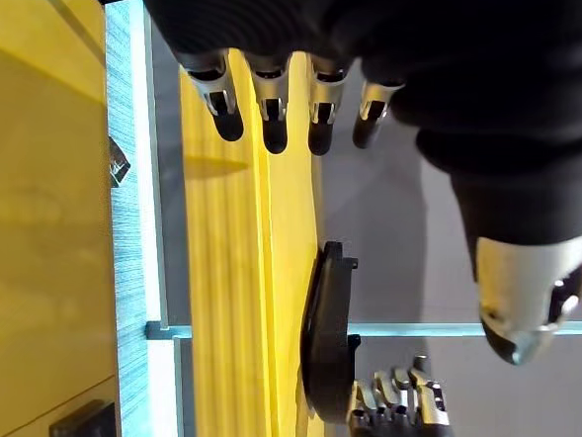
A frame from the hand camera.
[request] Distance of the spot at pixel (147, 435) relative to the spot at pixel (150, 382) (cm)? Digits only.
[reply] 14.0
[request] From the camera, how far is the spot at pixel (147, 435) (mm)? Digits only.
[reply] 827
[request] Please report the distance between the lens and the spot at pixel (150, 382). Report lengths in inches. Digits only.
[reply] 33.7
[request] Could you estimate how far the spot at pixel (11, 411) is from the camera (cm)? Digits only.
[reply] 42.2
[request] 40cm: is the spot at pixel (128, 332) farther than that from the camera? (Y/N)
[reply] Y.
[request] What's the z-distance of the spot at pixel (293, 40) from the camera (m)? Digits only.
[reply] 0.067
